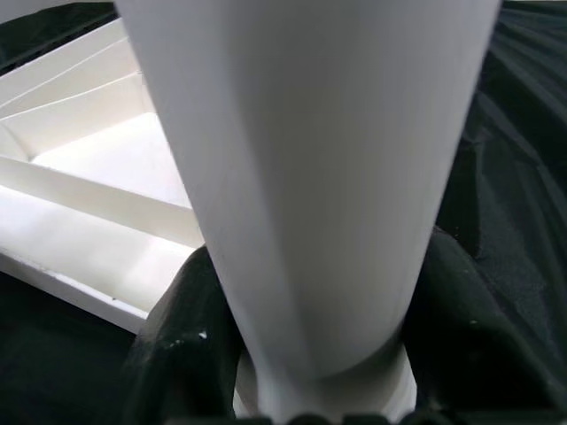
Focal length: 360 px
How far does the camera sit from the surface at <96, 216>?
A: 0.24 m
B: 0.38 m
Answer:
A: 0.24 m
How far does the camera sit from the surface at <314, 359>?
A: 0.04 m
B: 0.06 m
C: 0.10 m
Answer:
B: 0.06 m
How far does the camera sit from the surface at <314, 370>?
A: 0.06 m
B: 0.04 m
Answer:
A: 0.06 m
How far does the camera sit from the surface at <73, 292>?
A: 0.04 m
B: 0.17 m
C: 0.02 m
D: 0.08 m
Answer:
B: 0.17 m
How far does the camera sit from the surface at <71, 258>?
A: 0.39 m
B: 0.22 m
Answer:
B: 0.22 m
